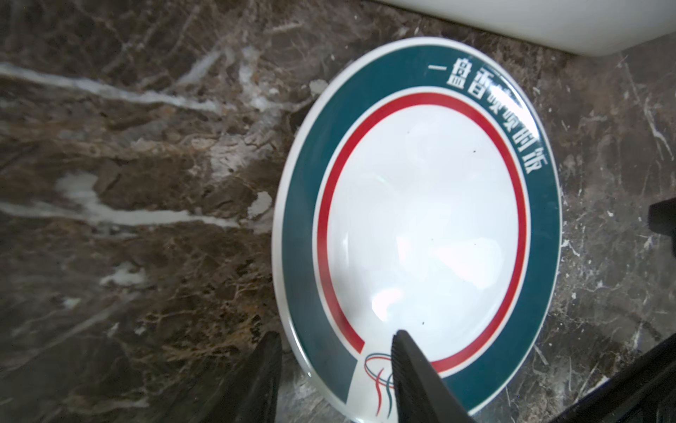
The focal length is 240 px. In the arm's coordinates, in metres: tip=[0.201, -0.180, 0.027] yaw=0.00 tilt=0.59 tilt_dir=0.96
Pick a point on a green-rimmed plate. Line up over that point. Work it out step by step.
Green-rimmed plate: at (421, 219)
Spot straight below the gripper: (327, 339)
Offset right in the image ≈ 0.057 m
Offset up in the image ≈ 0.046 m
Image right, in the arm's axes = (cos(yaw), sin(yaw)) = (cos(0.00), sin(0.00)) = (1.000, 0.000)
Image up, in the arm's axes = (-sin(yaw), cos(yaw)) = (0.000, 1.000)
Move = offset right × image right + offset up × image up = 0.057 × (1.000, 0.000) + 0.046 × (0.000, 1.000) = (0.057, 0.046) m
Goal = tip + move = (0.201, -0.180) + (0.057, 0.046) = (0.258, -0.134) m
Length of the move = √(0.057² + 0.046²) = 0.073 m
Lined up before moving (within 0.02 m)? 0.073 ≥ 0.02, so no
